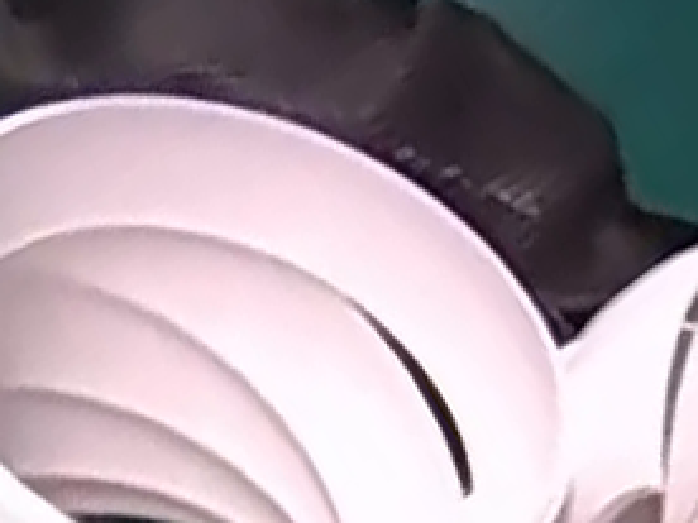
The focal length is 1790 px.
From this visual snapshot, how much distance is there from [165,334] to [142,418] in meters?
0.021

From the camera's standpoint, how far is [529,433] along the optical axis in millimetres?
320

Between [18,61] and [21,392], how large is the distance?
0.094 metres

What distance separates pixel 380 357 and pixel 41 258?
0.225 feet

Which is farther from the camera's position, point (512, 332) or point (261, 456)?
point (261, 456)

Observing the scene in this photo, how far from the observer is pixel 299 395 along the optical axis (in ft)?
1.178

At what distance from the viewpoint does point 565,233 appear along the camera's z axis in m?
0.429

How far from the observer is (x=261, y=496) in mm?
370

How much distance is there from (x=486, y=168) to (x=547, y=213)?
2.5cm

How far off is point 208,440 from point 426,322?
0.055 m

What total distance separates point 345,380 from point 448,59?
0.445 feet

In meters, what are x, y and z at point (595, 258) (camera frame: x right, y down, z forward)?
(0.060, -0.001, 0.433)

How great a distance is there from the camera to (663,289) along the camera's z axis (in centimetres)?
32.8

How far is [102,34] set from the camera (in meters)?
0.458

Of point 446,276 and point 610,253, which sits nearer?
point 446,276

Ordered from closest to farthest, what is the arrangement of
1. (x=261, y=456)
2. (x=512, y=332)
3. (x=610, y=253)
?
(x=512, y=332) → (x=261, y=456) → (x=610, y=253)

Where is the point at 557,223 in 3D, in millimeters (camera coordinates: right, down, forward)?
(50, -9, 430)

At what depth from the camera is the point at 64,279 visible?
1.155ft

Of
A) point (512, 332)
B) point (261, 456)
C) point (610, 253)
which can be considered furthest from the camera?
point (610, 253)

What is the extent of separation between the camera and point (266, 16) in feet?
1.548

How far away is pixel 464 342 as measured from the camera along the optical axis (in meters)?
0.339

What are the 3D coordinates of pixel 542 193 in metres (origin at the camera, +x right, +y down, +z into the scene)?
(0.047, -0.017, 0.434)
